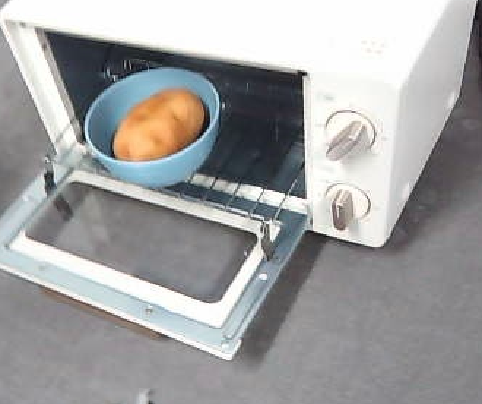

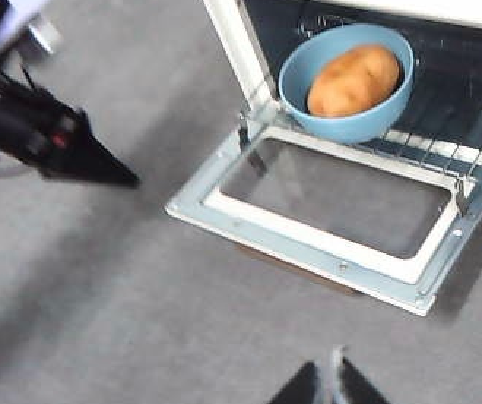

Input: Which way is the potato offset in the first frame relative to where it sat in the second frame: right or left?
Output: left
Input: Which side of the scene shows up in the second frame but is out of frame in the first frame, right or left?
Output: left
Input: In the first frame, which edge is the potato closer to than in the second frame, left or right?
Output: left
